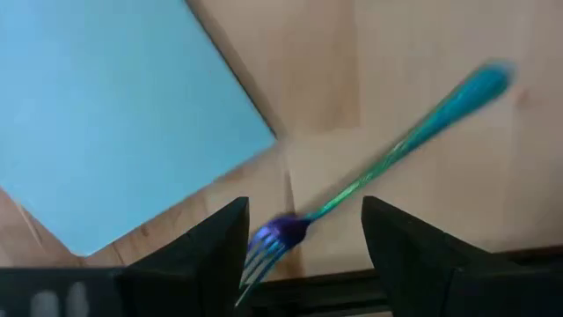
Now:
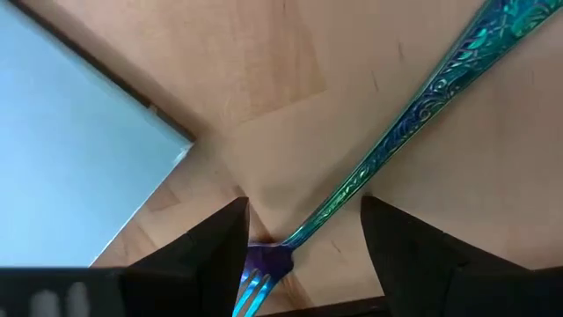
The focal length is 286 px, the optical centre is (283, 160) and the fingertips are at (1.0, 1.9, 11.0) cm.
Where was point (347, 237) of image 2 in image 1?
[348, 222]
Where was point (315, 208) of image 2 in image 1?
[330, 197]
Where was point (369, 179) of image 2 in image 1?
[370, 181]
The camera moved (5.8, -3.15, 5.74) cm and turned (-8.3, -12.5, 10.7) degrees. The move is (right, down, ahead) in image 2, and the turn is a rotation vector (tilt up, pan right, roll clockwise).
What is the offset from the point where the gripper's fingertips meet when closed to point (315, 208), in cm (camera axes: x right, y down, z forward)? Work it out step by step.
Match in image 1: (330, 197)
Lens distortion: small
Without the rotation = (330, 197) rotated by (8.3, 12.5, -10.7) degrees = (399, 141)
Disparity in x = 399 - 315 = 84 px
Pixels from centre = 399 - 283 = 116 px
Depth = (focal length * move right - pixels from centre * move ahead) / disparity = (286 * 5.8 - 116 * 5.74) / 84 = (1658.8 - 665.84) / 84 = 992.96 / 84 = 11.8 cm
Right of the camera = (x - centre x) * depth / focal length = (315 - 283) * 11.8 / 286 = 1.3 cm
Down from the camera = (y - centre y) * depth / focal length = (208 - 160) * 11.8 / 286 = 2.0 cm
Offset = (right, down, depth) - fingertips = (1.3, 2.0, 11.8) - (1.0, 1.9, 11.0) = (0.3, 0.1, 0.8) cm
Is that point where the fingertips would close? maybe
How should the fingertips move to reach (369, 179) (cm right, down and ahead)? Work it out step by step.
Match in image 1: (370, 181)
Lens distortion: small
Without the rotation = (370, 181) rotated by (8.3, 12.5, -10.7) degrees = (443, 115)
Disparity in x = 443 - 369 = 74 px
Pixels from centre = 443 - 283 = 160 px
Depth = (focal length * move right - pixels from centre * move ahead) / disparity = (286 * 5.8 - 160 * 5.74) / 74 = (1658.8 - 918.4) / 74 = 740.4 / 74 = 10.0 cm
Right of the camera = (x - centre x) * depth / focal length = (369 - 283) * 10.0 / 286 = 3.0 cm
Down from the camera = (y - centre y) * depth / focal length = (179 - 160) * 10.0 / 286 = 0.7 cm
Offset = (right, down, depth) - fingertips = (3.0, 0.7, 10.0) - (1.0, 1.9, 11.0) = (2.0, -1.2, -1.0) cm
Is that point where the fingertips would close? maybe
